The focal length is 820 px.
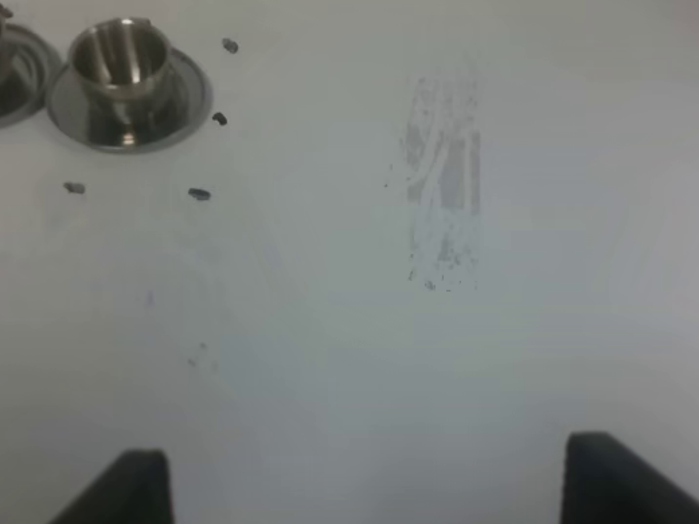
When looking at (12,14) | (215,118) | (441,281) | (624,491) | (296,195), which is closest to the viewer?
(624,491)

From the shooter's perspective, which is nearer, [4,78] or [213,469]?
[213,469]

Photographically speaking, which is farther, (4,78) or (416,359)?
(4,78)

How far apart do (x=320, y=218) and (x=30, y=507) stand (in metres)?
0.206

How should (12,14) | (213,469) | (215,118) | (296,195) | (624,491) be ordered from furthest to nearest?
(12,14) → (215,118) → (296,195) → (213,469) → (624,491)

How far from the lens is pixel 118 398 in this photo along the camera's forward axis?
38.0 cm

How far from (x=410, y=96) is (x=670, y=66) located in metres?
0.174

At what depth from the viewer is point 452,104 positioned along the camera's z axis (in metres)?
0.515

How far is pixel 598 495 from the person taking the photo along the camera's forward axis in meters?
0.104

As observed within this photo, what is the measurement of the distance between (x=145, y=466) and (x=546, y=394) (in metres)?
0.315

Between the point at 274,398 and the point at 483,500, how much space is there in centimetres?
10.5

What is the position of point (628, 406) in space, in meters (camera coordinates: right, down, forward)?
(0.133, 0.069, 0.395)

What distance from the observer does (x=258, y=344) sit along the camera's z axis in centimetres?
40.3

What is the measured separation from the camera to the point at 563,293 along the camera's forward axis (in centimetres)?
43.3

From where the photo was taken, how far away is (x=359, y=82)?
523 millimetres

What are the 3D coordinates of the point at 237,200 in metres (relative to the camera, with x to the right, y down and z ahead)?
(-0.063, -0.034, 0.459)

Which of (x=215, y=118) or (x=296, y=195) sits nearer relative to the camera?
(x=296, y=195)

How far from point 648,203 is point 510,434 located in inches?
6.83

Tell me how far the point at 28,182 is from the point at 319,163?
0.537ft

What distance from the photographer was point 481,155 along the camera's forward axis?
49.0 cm

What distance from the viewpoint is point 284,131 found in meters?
0.493

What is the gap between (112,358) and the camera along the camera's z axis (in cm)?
39.4

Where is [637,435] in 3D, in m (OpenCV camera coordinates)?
(0.134, 0.081, 0.386)
